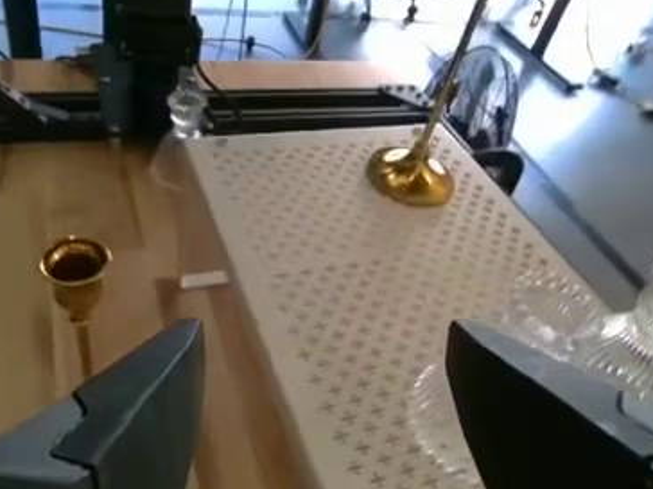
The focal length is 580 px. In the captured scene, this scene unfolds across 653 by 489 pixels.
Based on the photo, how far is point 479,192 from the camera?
1.452 ft

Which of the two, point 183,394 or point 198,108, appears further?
point 198,108

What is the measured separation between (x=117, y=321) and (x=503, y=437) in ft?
1.44

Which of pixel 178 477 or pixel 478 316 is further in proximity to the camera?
pixel 478 316

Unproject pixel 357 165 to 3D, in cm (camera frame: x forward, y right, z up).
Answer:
(43.3, 2.2, 5.9)

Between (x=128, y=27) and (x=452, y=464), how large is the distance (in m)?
0.51

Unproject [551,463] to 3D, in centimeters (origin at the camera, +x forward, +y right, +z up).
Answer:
(7.6, 2.8, -2.8)

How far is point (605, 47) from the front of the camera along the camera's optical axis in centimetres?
366.0

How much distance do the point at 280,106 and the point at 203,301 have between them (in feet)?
1.18

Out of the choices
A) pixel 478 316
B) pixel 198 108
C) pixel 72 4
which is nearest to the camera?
pixel 478 316

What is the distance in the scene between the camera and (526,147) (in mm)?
2649

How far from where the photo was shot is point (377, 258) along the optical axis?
0.37m

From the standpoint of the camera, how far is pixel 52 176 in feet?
1.91

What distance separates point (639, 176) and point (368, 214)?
266.0 centimetres

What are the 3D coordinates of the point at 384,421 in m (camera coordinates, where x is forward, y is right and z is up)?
(0.285, 0.028, -0.086)

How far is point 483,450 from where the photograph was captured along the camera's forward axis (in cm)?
9.3

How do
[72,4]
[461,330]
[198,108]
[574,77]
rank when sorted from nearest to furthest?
[461,330]
[198,108]
[72,4]
[574,77]

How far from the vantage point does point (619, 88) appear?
3.33 meters

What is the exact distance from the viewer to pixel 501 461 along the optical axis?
0.288ft

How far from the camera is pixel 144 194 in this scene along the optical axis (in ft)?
1.95

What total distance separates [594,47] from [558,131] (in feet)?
3.82

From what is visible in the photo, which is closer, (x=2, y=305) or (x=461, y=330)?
(x=461, y=330)

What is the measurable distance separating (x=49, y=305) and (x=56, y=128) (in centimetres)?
24.0
